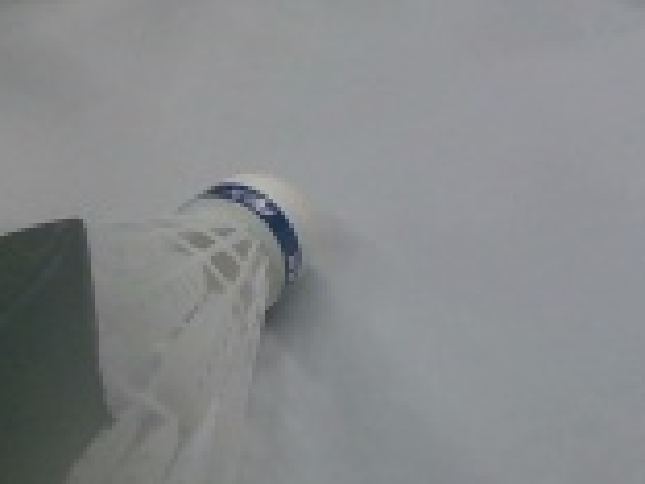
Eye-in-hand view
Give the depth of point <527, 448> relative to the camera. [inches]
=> From where the picture was taken, point <527, 448> is about 6.0 in away.
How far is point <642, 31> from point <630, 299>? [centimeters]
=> The distance separating point <642, 31> and point <630, 299> is roughly 10.3 cm.
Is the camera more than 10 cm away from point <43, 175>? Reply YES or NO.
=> YES
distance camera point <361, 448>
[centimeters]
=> Point <361, 448> lies at roughly 15.9 cm from the camera.
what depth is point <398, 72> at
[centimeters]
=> Looking through the camera, point <398, 72> is about 24.6 cm away.
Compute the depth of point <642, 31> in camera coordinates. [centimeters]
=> Point <642, 31> is at a depth of 24.2 cm.
